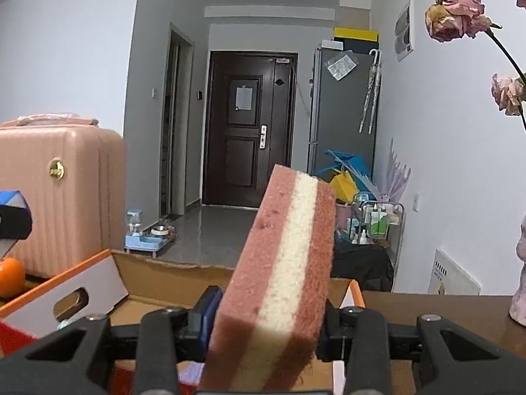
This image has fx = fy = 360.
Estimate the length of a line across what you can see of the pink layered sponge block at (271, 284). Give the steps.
Actual size ≈ 2.8 cm
Edge pixels: (233, 275), (325, 299)
Apparent size = √((325 - 233)² + (299 - 275)²) = 95 px
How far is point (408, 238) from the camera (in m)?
1.82
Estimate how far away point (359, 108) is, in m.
2.86
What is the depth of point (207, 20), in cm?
428.0
